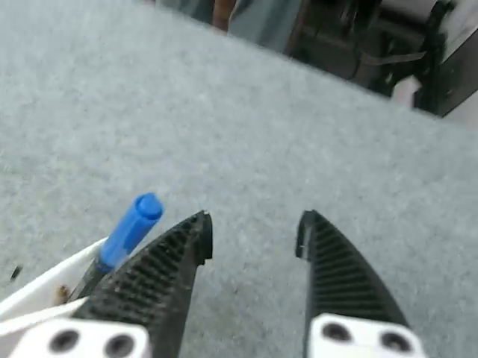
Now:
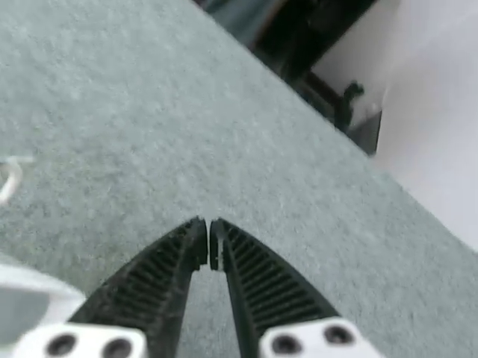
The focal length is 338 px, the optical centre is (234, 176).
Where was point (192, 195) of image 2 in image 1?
[258, 249]
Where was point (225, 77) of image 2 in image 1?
[266, 103]
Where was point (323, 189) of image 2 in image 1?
[406, 194]
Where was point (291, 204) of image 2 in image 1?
[370, 226]
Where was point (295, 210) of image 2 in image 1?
[376, 232]
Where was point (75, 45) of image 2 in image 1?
[120, 133]
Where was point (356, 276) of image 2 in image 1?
[467, 290]
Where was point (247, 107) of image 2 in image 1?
[298, 128]
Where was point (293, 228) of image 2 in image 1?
[378, 254]
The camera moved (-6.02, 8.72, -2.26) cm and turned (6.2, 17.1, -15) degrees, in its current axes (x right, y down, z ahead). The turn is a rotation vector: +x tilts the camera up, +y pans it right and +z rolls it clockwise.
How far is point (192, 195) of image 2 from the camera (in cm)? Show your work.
Match in image 1: (258, 249)
Lens distortion: small
With the camera's turn undone = (258, 249) rotated by (-6.2, -17.1, 15) degrees = (130, 282)
Parallax in y = 282 − 195 = 87 px
Pixels from centre = 282 − 176 = 106 px
Depth = (focal length × move down − pixels from centre × move ahead) / parallax = (338 × 8.72 − 106 × (-2.26)) / 87 = (2947.36 − (-239.56)) / 87 = 3186.92 / 87 = 36.6 cm
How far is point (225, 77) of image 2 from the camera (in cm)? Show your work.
Match in image 1: (266, 103)
Lens distortion: small
With the camera's turn undone = (266, 103) rotated by (-6.2, -17.1, 15) degrees = (179, 137)
Parallax in y = 137 − 77 = 60 px
Pixels from centre = 137 − 176 = -39 px
Depth = (focal length × move down − pixels from centre × move ahead) / parallax = (338 × 8.72 − (-39) × (-2.26)) / 60 = (2947.36 − 88.14) / 60 = 2859.22 / 60 = 47.7 cm
